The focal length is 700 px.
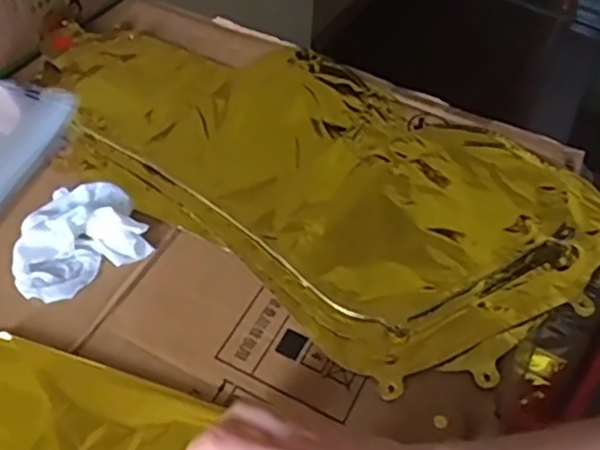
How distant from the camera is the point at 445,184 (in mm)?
550

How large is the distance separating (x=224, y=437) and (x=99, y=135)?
1.003 ft

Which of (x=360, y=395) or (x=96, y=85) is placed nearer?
(x=360, y=395)

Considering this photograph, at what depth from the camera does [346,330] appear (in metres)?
0.464

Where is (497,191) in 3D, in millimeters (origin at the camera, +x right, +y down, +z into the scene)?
(156, -27, 546)

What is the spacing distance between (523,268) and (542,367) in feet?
1.204

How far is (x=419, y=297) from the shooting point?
18.88 inches

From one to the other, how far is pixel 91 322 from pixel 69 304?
21mm

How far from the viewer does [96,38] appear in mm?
627

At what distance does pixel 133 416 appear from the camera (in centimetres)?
41.6

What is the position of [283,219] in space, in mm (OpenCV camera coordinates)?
(-11, -5, 518)

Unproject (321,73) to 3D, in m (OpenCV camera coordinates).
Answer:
(0.020, -0.138, 0.633)

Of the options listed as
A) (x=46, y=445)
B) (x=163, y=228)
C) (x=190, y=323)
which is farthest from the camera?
(x=163, y=228)

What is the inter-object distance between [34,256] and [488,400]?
0.310 m

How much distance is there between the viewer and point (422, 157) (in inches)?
22.34

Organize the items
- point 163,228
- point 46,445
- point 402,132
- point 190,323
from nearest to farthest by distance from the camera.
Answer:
point 46,445
point 190,323
point 163,228
point 402,132

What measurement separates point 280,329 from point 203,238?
9.0 cm

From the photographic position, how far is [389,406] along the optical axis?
43.5 centimetres

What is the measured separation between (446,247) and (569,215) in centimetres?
11.8

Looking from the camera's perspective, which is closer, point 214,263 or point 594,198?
point 214,263

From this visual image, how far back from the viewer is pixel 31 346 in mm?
439

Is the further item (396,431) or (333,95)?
(333,95)

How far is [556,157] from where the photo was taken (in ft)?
1.926
